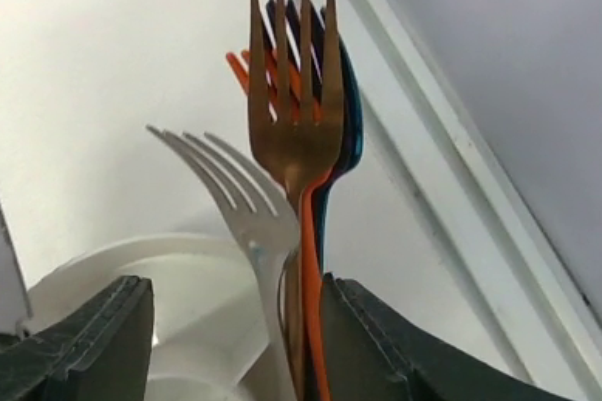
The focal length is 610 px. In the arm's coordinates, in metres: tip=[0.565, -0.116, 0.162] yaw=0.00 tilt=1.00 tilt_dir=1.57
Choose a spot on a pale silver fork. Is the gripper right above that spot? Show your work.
Pale silver fork: at (262, 222)
Going straight down, the gripper lands at: (225, 284)
Gap right in the image ≈ 0.010 m
Gap up in the image ≈ 0.018 m
Image right, in the arm's axes = (cos(yaw), sin(yaw)) = (cos(0.00), sin(0.00)) = (1.000, 0.000)
Image up, in the arm's axes = (-sin(yaw), cos(yaw)) = (0.000, 1.000)
Move = gap right · image right + gap up · image up = 0.010 · (1.000, 0.000) + 0.018 · (0.000, 1.000) = (0.010, 0.018) m
New position = tip + move = (0.565, -0.116) + (0.010, 0.018) = (0.575, -0.098) m
Length of the move = √(0.010² + 0.018²) = 0.021 m
Lined up (within 0.02 m)? 0.021 ≥ 0.02, so no
